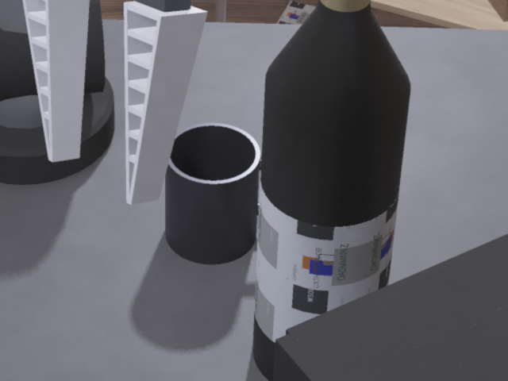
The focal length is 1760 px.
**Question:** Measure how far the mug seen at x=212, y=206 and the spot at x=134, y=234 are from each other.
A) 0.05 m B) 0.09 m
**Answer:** B)

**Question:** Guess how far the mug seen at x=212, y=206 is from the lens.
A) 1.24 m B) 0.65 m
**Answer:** A)

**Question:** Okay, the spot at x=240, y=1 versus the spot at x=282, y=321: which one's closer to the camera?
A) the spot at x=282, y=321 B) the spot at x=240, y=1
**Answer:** A)

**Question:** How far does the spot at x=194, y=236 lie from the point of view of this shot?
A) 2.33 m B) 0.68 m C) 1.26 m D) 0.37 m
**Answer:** C)

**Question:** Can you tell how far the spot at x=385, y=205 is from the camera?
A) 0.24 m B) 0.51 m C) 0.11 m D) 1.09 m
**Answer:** D)

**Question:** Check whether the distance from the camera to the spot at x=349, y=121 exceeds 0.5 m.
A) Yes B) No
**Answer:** A)

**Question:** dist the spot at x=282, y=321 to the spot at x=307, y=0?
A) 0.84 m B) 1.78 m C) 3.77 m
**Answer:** B)

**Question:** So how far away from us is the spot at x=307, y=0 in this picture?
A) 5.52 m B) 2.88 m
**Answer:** B)

